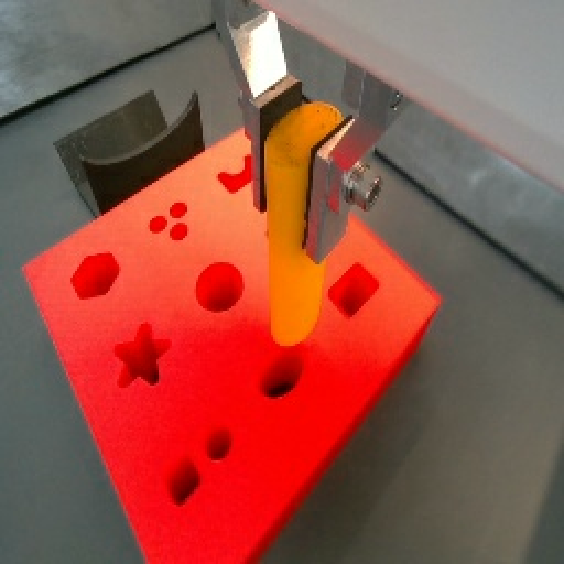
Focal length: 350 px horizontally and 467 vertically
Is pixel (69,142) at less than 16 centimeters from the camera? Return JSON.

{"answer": false}

